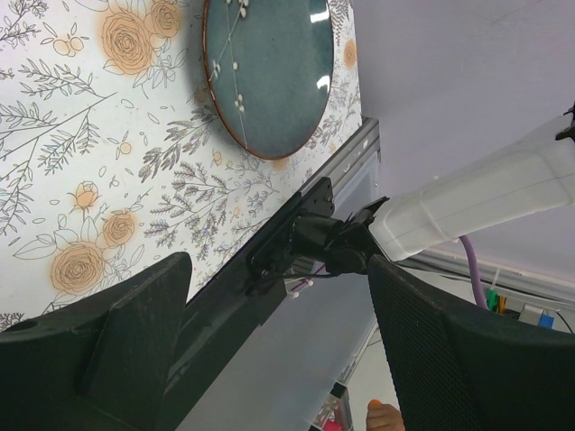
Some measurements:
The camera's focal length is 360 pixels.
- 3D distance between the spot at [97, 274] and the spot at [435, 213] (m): 0.312
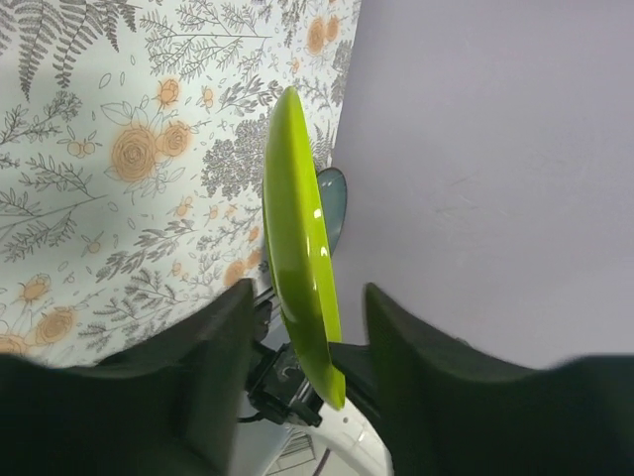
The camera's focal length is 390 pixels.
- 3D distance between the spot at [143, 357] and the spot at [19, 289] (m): 0.239
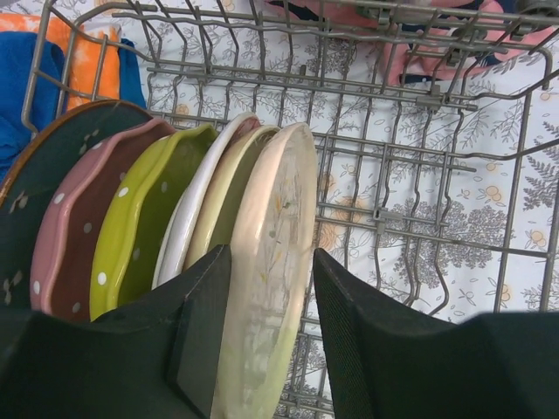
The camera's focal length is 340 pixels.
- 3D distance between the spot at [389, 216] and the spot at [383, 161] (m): 0.054
